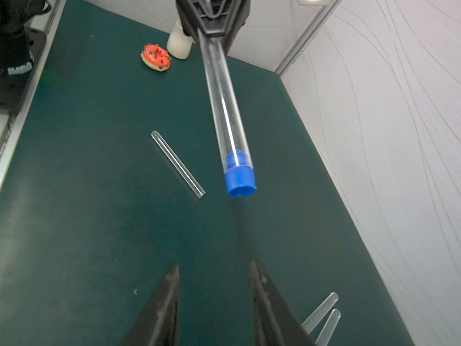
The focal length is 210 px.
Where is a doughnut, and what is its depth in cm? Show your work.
Position in the image: (154, 55)
Endpoints: (143, 48), (168, 66)
Apparent size = sqrt((168 - 143)^2 + (66 - 48)^2) = 31 px
True size: about 7.5 cm
Depth = focal length * true size / apparent size = 210 * 7.5 / 31 = 50.8 cm
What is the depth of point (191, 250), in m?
0.332
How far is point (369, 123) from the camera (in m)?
0.568
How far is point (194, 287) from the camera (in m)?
0.305
